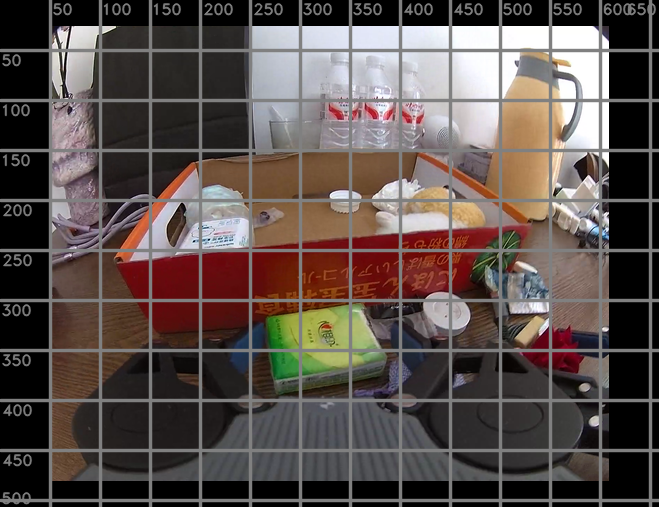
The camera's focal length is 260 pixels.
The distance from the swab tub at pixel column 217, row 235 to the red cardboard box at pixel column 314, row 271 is 9 cm.
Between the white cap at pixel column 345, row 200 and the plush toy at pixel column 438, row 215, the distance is 13 cm.
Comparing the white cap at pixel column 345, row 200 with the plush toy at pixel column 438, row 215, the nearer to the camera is the plush toy.
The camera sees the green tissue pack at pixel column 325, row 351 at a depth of 14 cm.
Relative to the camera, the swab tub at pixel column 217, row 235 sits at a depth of 20 cm.
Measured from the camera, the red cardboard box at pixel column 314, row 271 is 16 cm away.
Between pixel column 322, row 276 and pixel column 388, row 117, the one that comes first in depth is pixel column 322, row 276.
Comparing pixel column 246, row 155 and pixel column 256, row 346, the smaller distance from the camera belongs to pixel column 256, row 346.
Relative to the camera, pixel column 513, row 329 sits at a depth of 16 cm.
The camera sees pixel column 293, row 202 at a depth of 35 cm.
